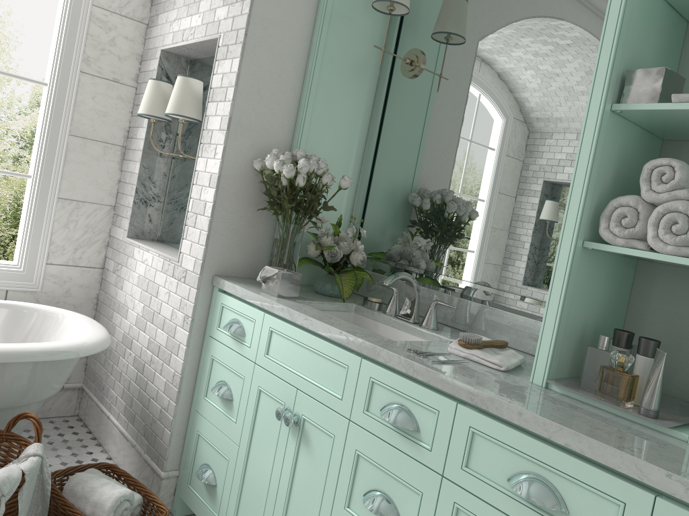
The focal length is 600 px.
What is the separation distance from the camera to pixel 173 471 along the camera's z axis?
9.08ft

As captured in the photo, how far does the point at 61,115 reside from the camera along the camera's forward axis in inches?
132

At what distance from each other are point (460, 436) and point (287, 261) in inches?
49.4

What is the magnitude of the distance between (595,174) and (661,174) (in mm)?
174

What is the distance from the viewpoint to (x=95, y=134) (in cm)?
349

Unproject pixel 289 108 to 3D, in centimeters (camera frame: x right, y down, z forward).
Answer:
(-27, -60, 289)

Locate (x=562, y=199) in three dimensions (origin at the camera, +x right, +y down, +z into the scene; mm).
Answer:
(832, -127, 2280)

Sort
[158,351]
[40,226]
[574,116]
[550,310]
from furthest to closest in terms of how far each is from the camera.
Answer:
1. [40,226]
2. [158,351]
3. [574,116]
4. [550,310]

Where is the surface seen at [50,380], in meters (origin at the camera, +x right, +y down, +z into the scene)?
(-1.28, 0.64, 2.60)

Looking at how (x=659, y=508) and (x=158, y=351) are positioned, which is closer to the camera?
(x=659, y=508)

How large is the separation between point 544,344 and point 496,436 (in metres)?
0.37

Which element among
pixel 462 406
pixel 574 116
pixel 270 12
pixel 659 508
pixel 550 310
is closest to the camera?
pixel 659 508

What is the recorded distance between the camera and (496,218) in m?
2.49

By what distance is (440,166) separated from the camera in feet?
9.05

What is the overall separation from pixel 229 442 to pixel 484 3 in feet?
7.27

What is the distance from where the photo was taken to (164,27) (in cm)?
339

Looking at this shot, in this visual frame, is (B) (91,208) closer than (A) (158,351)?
No

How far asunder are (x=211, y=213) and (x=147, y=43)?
147 centimetres

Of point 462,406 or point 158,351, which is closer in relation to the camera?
point 462,406

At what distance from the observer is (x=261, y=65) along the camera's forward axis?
9.04 feet

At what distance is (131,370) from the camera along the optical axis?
3.14 m

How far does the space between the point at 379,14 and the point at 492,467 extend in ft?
7.63

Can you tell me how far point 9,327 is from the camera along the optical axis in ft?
9.97
